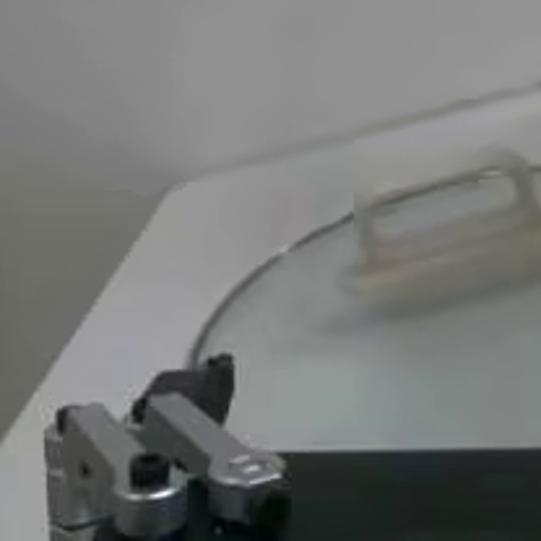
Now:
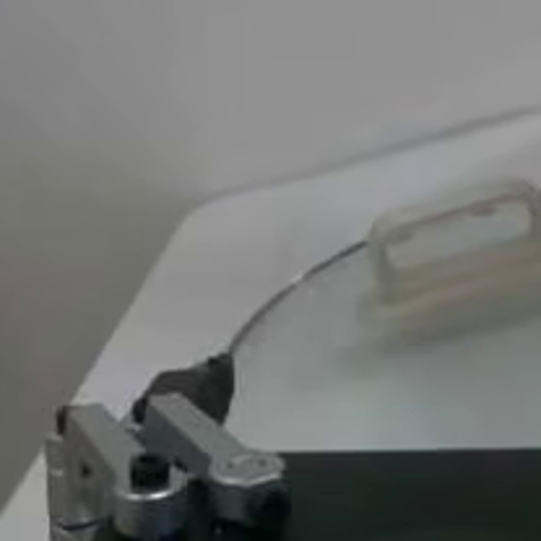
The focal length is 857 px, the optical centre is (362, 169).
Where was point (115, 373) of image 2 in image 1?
[92, 349]
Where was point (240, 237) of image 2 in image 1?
[224, 212]
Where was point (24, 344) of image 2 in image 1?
[3, 318]
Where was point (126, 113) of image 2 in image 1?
[111, 85]
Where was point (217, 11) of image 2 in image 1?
out of view
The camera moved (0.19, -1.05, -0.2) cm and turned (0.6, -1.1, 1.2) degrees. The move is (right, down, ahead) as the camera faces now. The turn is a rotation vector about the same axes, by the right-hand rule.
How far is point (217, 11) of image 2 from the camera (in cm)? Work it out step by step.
Same point in image 1: out of view, so can't triangulate
Estimated depth ≈ 69.8 cm
